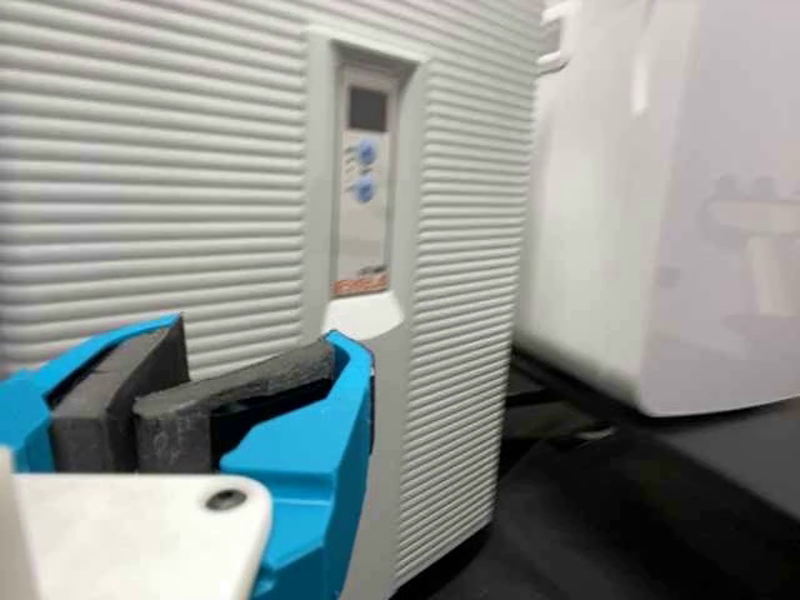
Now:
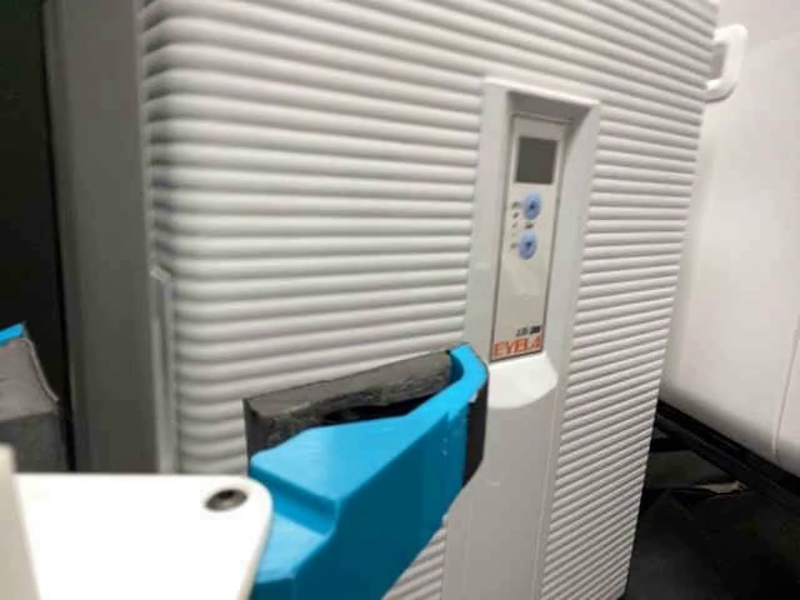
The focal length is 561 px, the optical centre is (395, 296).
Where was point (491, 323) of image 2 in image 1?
[332, 262]
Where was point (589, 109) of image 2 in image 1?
[419, 65]
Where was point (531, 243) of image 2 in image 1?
[368, 188]
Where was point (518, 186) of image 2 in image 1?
[350, 134]
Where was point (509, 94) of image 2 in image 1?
[334, 44]
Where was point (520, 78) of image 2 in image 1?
[344, 29]
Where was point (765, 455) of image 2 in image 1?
[601, 387]
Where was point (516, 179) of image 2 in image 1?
[349, 126]
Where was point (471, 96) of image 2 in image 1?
[294, 42]
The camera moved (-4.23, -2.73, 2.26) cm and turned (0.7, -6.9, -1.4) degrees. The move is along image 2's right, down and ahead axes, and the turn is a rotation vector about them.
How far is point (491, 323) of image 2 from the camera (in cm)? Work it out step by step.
Same point in image 1: (332, 262)
Lens distortion: small
Without the rotation = (332, 262) rotated by (-0.7, 6.9, 1.4) degrees = (401, 268)
Shift in x = 401 - 491 = -90 px
Pixels from centre = 401 - 395 = 6 px
Depth = (focal length * move right - pixels from centre * move ahead) / shift = (561 * (-4.23) - 6 * 2.26) / (-90) = (-2373.03 - 13.56) / (-90) = -2386.59 / (-90) = 26.5 cm
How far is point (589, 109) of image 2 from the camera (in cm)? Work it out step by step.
Same point in image 1: (419, 65)
Lens distortion: small
Without the rotation = (419, 65) rotated by (-0.7, 6.9, 1.4) degrees = (493, 72)
Shift in x = 493 - 589 = -96 px
Pixels from centre = 493 - 395 = 98 px
Depth = (focal length * move right - pixels from centre * move ahead) / shift = (561 * (-4.23) - 98 * 2.26) / (-96) = (-2373.03 - 221.48) / (-96) = -2594.51 / (-96) = 27.0 cm
